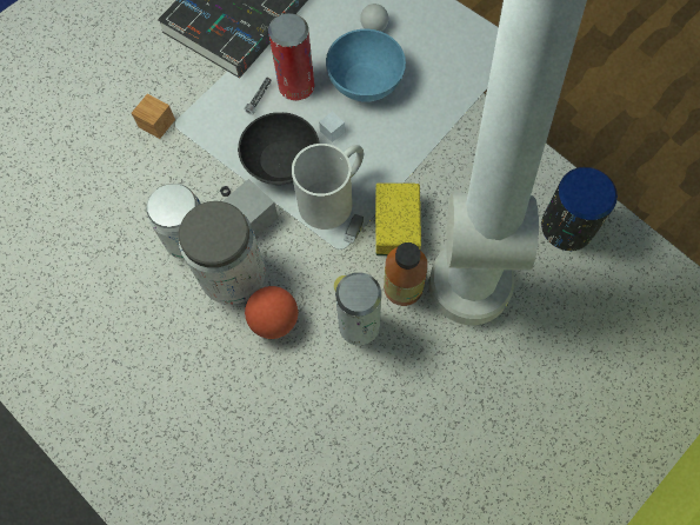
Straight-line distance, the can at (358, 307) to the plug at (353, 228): 20 centimeters.
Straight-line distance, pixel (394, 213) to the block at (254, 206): 18 centimeters.
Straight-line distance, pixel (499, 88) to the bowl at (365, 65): 52 centimeters.
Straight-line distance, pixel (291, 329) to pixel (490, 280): 26 centimeters.
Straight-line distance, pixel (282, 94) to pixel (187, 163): 17 centimeters.
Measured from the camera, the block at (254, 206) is 101 centimeters away.
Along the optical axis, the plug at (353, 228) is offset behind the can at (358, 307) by 17 centimeters.
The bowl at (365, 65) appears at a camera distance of 114 centimeters.
